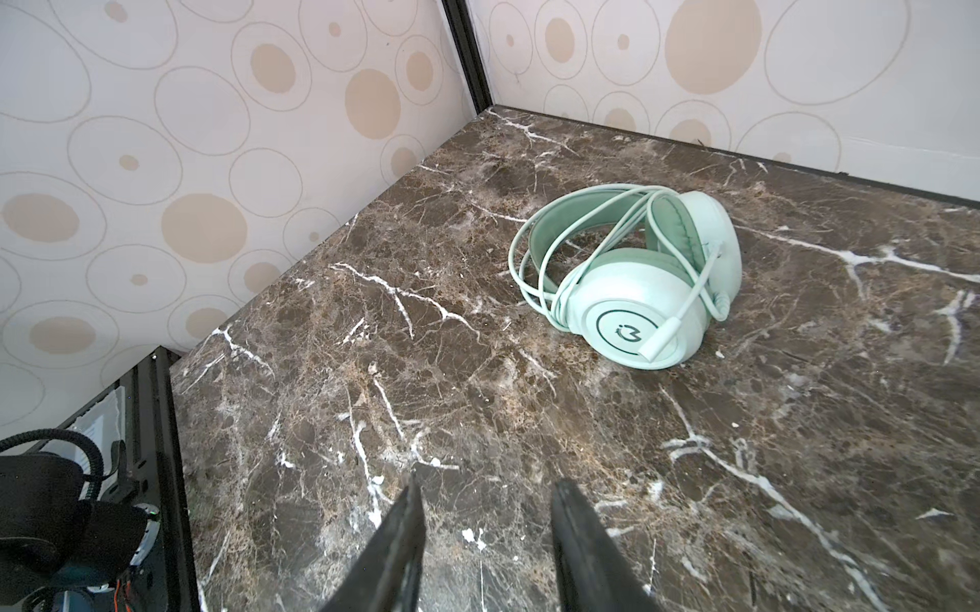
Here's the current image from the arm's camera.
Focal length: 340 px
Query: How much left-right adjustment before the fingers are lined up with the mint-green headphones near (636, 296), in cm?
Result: About 10.7cm to the right, I think.
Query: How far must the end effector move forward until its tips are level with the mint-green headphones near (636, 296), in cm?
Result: 15.7cm.
